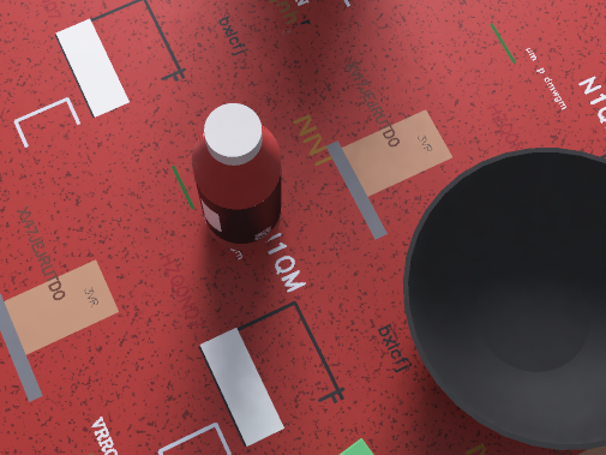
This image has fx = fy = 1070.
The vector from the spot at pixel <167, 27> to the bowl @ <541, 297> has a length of 30.8 cm.
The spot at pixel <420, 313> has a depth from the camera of 63.9 cm.
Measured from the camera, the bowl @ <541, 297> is 67.7 cm away.
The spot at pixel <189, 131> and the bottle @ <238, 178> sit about 14.5 cm from each other.
